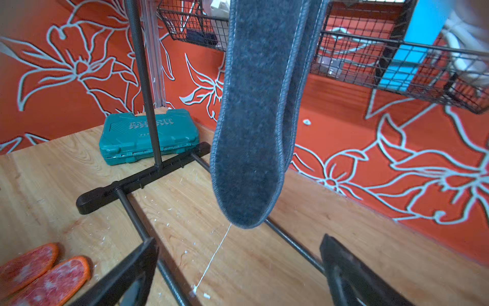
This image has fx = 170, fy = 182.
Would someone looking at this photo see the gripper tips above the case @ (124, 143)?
No.
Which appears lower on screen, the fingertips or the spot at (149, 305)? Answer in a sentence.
In the shot, the spot at (149, 305) appears lower than the fingertips.
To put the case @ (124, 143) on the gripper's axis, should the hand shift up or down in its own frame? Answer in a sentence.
Go down.
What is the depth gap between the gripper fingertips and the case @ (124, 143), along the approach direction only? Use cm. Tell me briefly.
31.8 centimeters ahead.
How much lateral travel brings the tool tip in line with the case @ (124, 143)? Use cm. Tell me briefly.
Close to 28.6 centimeters left.
